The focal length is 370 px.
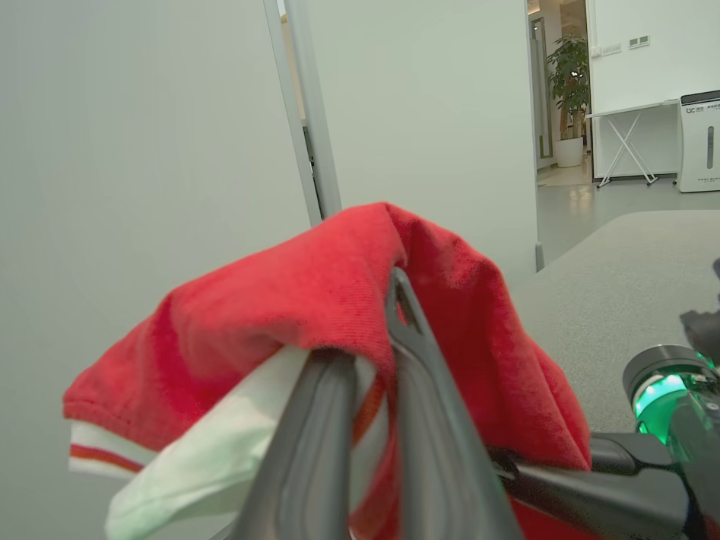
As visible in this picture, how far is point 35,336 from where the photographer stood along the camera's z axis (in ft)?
1.45

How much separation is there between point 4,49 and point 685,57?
365.0 cm

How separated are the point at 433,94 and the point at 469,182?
25.8 centimetres

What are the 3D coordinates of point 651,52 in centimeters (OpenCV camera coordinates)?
(219.2, -162.9, 264.4)

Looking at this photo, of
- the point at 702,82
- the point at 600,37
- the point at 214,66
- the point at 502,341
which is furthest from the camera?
the point at 600,37

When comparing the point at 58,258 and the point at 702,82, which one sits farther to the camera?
the point at 702,82

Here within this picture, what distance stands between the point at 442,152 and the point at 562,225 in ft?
6.29

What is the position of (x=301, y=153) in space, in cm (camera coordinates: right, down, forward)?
(-10.4, -21.1, 67.2)

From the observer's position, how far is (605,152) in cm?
321.2

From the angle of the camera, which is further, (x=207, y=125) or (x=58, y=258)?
(x=207, y=125)

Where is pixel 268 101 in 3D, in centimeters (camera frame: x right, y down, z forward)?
(-15.2, -28.0, 61.3)

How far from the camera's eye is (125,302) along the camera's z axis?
506 millimetres

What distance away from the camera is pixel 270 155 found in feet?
2.07

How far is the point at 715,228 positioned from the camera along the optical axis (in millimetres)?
769

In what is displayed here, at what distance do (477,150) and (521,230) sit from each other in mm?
377

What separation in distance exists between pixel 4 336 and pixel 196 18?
0.48 meters

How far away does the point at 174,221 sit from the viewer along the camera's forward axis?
0.54 meters

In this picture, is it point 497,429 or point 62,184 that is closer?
point 497,429

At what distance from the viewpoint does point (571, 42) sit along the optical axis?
3760mm

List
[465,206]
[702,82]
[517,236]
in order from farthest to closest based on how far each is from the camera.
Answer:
[702,82]
[517,236]
[465,206]

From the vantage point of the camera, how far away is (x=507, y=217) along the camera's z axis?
1173mm

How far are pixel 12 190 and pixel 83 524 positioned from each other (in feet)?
1.45

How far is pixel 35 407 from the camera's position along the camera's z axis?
0.45 meters
